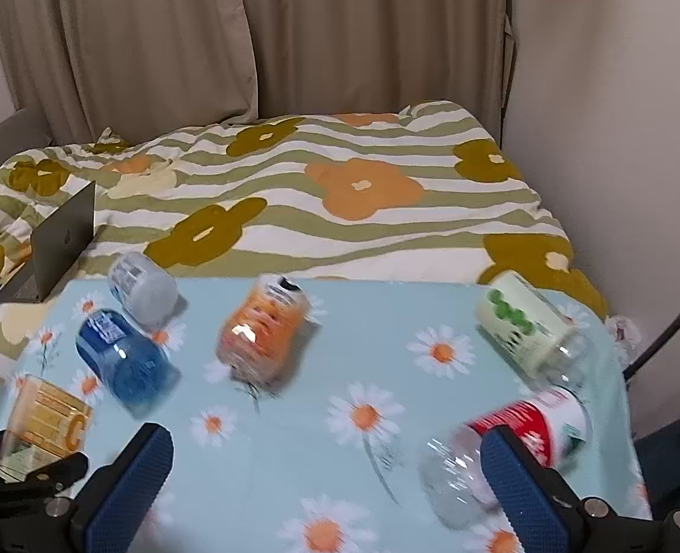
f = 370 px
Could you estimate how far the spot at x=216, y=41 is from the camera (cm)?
114.7 centimeters
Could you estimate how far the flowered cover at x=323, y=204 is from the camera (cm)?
83.7 centimeters
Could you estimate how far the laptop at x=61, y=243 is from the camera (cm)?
72.6 centimeters
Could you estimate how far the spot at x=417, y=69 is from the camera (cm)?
135.3 centimeters
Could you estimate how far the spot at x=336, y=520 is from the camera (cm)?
22.2 centimeters
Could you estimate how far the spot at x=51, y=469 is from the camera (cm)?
13.8 centimeters
